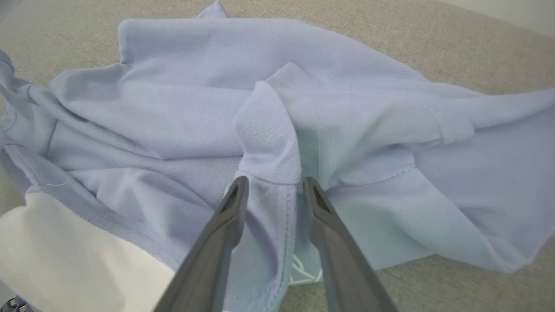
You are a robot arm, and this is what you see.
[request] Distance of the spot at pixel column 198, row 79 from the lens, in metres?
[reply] 0.189 m
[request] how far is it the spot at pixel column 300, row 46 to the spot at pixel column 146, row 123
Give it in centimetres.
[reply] 14.1 cm
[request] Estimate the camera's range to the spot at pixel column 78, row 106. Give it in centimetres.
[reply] 18.1 cm
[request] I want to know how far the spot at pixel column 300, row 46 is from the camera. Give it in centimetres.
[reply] 17.8 cm
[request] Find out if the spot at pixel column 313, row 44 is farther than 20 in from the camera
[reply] No
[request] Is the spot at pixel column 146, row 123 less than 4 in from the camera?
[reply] No
